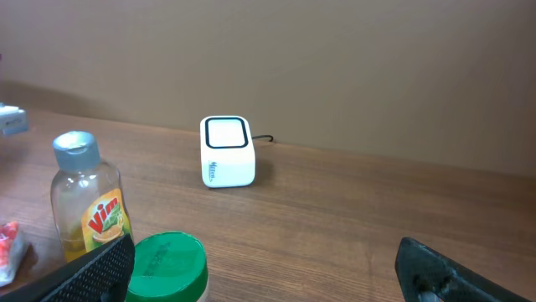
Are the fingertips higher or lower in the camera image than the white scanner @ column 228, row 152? lower
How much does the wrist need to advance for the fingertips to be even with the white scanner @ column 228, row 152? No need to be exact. 33 cm
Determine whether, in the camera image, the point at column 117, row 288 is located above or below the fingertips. below
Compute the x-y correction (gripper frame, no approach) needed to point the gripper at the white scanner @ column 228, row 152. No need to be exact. left: 6 cm / down: 12 cm
